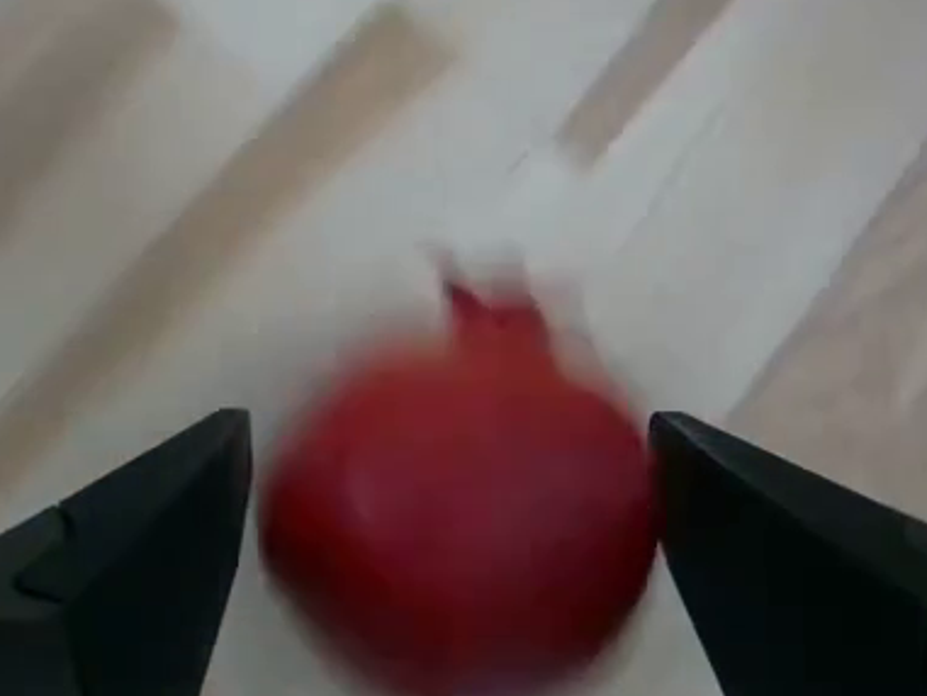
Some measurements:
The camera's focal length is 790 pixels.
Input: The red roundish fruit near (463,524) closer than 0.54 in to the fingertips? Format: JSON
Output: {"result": false}
